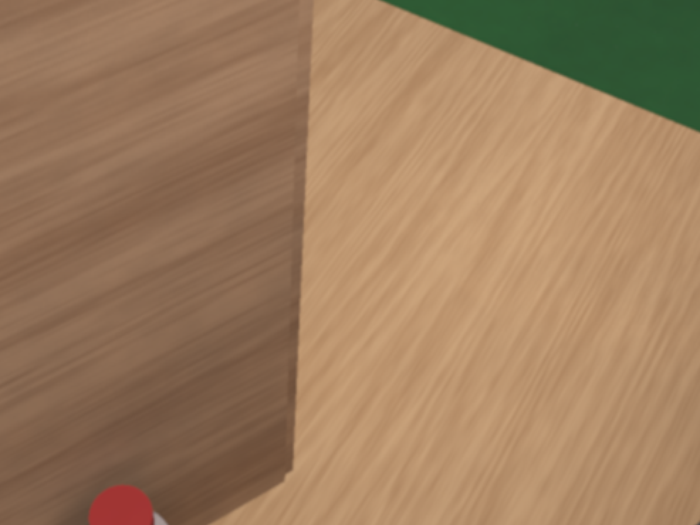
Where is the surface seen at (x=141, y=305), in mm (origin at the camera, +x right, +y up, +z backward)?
(-84, -17, -426)

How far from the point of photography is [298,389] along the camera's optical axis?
70.1cm

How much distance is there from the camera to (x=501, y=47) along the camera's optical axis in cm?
217.0

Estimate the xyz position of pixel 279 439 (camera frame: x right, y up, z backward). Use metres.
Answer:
(-0.040, -0.100, -0.609)

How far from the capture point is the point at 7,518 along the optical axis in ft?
1.61

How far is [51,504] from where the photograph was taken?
50.6cm

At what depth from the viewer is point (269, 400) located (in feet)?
1.85

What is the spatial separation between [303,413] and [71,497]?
0.21m

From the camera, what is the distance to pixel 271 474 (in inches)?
25.32

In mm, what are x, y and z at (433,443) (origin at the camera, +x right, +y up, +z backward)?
(52, -114, -686)

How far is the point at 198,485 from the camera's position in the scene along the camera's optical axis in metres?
0.59

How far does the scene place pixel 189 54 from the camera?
0.34 meters

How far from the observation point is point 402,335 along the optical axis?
0.73 meters
